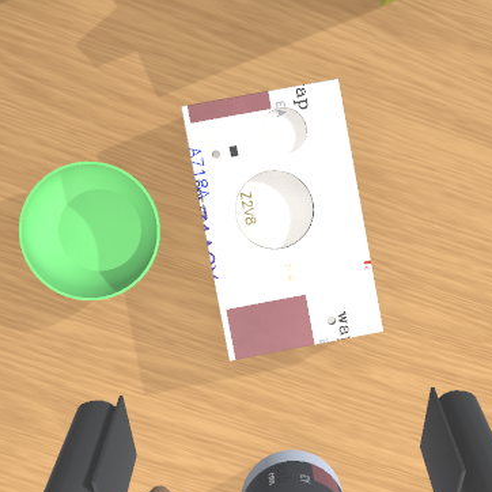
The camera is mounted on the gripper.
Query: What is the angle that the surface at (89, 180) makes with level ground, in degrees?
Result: 40
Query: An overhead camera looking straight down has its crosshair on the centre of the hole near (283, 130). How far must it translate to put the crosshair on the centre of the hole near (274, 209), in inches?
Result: 1.9
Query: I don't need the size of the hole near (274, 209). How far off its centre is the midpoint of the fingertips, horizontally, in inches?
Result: 2.2
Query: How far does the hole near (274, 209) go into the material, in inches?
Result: 0.3
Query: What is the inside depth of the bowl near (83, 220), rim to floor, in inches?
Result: 0.8
